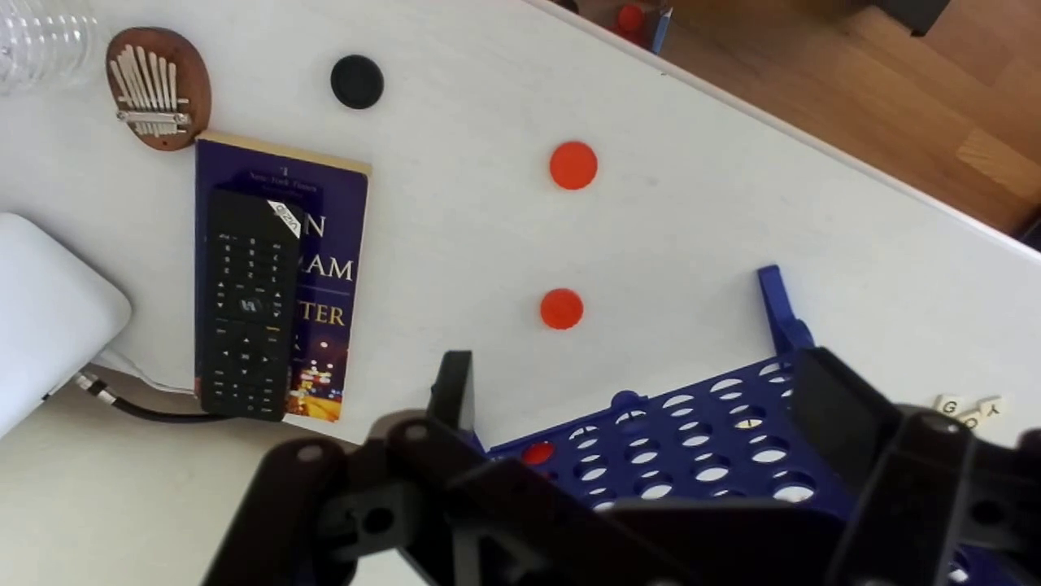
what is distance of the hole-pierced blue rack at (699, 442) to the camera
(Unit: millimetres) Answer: Maybe 378 millimetres.
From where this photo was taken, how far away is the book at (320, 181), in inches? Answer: The camera is 14.8 inches from the book at (320, 181).
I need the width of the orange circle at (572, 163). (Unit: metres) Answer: 0.031 metres wide.
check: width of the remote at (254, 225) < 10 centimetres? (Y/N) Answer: Y
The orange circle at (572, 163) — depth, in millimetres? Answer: It's roughly 397 millimetres from the lens.
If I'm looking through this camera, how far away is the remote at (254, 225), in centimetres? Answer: The depth is 35.7 centimetres.
